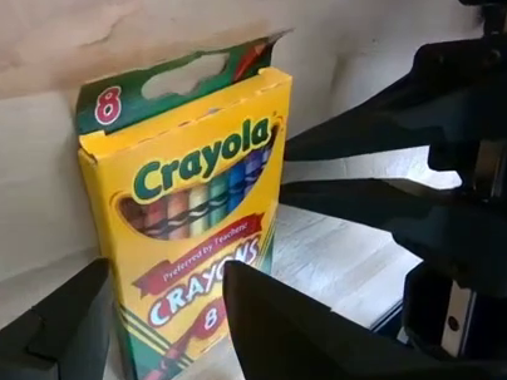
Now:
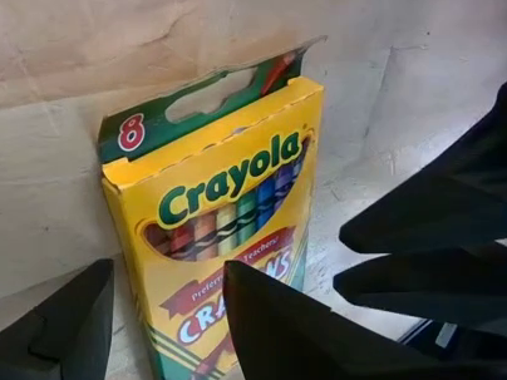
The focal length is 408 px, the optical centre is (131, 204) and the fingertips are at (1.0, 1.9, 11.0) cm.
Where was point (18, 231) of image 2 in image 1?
out of view
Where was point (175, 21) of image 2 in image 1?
[115, 23]
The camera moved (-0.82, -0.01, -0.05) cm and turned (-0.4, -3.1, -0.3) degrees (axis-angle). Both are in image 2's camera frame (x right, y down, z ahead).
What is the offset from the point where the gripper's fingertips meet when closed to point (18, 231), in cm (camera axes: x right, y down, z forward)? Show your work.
In image 1: out of view, so can't triangulate
Depth by eye ≈ 9.0 cm
Right of the camera = (x - centre x) × depth / focal length = (18 - 131) × 9.0 / 408 = -2.5 cm
Down from the camera = (y - centre y) × depth / focal length = (231 - 204) × 9.0 / 408 = 0.6 cm
Offset = (right, down, depth) - fingertips = (-2.5, 0.6, 9.0) - (1.0, 1.9, 11.0) = (-3.5, -1.3, -2.0) cm
Would the fingertips close on that exact spot? no
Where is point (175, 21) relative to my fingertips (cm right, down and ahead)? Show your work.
In image 1: (115, 23)
Lens distortion: small
Corrected for the turn = (115, 23) rotated by (0.4, 3.1, 0.3) degrees = (138, 20)
Shift in x = 138 - 175 = -37 px
Pixels from centre = 138 - 131 = 7 px
Depth = (focal length × move right - pixels from centre × move ahead) / shift = (408 × (-0.82) - 7 × (-0.05)) / (-37) = (-334.56 - (-0.35)) / (-37) = -334.21 / (-37) = 9.0 cm
Right of the camera = (x - centre x) × depth / focal length = (175 - 131) × 9.0 / 408 = 1.0 cm
Down from the camera = (y - centre y) × depth / focal length = (21 - 204) × 9.0 / 408 = -4.0 cm
Offset = (right, down, depth) - fingertips = (1.0, -4.0, 9.0) - (1.0, 1.9, 11.0) = (0.0, -5.9, -2.0) cm
Would the fingertips close on that exact spot? no
